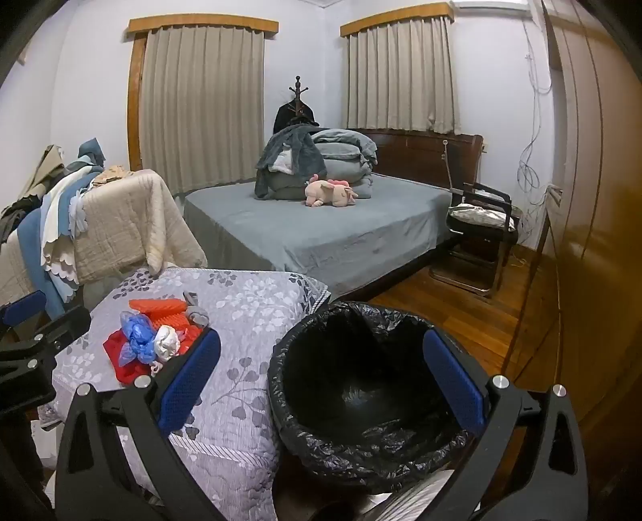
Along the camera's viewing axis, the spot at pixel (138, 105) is 1.56 m out.
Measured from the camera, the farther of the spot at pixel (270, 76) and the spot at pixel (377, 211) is the spot at pixel (270, 76).
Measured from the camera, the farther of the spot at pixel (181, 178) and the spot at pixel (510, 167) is the spot at pixel (181, 178).
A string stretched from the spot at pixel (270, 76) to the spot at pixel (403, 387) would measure 3.32 m.
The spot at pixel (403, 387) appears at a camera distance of 0.44 m.
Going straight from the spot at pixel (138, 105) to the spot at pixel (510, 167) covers 3.63 m.
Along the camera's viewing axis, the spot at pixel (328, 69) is 2.71 m out.
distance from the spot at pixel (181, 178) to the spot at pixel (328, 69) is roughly 2.49 m
